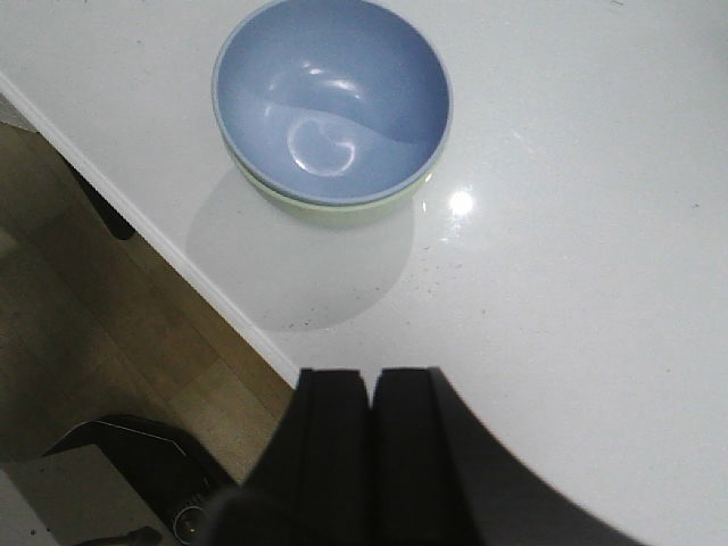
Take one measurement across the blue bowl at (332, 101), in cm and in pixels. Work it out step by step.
Physical size ≈ 13.6 cm
Edge pixels: (214, 103), (451, 103)
Size in pixels = 451 - 214 = 237 px
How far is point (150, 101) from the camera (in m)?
0.403
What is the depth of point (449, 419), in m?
0.092
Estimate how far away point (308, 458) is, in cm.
8.4
